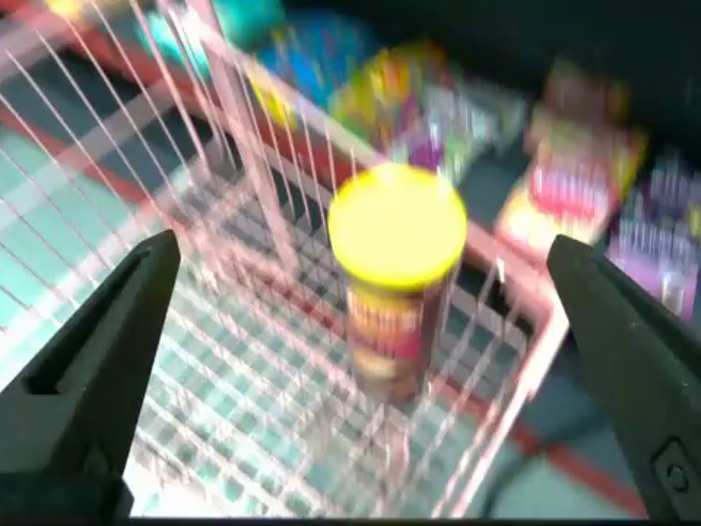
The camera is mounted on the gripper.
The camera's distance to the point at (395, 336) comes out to 281 millimeters.
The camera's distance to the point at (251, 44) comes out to 754 millimeters.
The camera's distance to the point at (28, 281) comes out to 1128 millimeters.
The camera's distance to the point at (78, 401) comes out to 74 millimeters.
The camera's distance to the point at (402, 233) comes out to 252 millimeters.
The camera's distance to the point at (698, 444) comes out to 75 millimeters.
